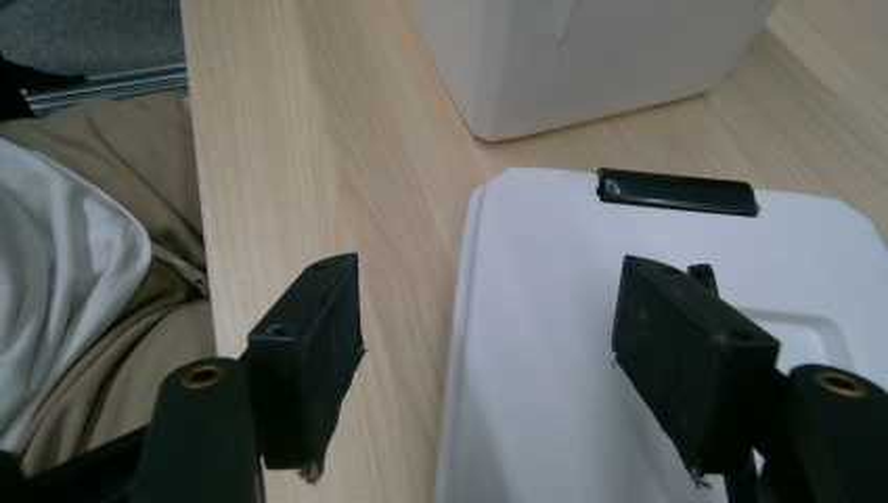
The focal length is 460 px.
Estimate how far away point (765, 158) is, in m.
0.250
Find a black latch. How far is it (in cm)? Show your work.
Location: (675, 191)
Edges: (600, 184), (754, 200)
Size in pixels = √((754 − 600)² + (200 − 184)²) = 155 px
True size ≈ 6.7 cm
Depth = focal length × true size / size in pixels = 460 × 6.7 / 155 = 19.9 cm
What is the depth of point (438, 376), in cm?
18.7
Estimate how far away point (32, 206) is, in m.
0.285
